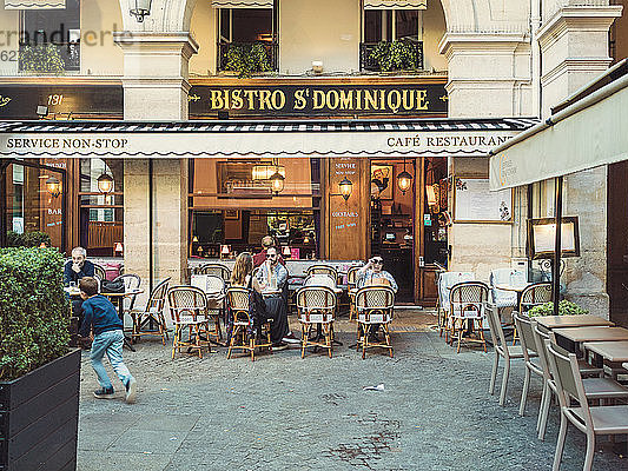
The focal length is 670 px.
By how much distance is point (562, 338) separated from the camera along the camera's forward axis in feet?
22.1

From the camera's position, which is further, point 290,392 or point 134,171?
point 134,171

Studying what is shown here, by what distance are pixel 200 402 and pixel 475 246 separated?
6.45 meters

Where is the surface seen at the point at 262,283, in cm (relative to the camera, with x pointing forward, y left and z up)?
(1024, 80, -73)

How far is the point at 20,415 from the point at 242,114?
37.0 ft

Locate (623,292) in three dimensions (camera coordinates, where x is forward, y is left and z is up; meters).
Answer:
(11.88, -5.54, -1.02)

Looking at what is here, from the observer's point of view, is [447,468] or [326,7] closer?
[447,468]

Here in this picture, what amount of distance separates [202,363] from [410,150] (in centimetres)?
477

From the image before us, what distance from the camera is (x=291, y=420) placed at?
21.4 ft

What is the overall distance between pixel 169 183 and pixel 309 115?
3818mm

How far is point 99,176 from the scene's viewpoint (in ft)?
52.5

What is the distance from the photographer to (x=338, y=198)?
15.1m

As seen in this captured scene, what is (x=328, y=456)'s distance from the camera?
552cm

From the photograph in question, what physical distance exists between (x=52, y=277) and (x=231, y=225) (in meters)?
11.0

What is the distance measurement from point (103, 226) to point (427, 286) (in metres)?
7.81

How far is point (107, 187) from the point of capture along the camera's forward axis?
15.6 meters

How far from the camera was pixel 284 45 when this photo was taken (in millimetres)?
14916

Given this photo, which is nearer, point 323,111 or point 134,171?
point 134,171

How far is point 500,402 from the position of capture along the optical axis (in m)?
6.97

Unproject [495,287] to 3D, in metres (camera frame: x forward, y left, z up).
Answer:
(11.04, -3.01, -0.87)

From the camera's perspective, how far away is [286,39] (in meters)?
14.9

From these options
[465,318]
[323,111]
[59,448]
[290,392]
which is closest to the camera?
[59,448]

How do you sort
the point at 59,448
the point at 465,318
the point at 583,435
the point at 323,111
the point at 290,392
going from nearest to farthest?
the point at 59,448 → the point at 583,435 → the point at 290,392 → the point at 465,318 → the point at 323,111
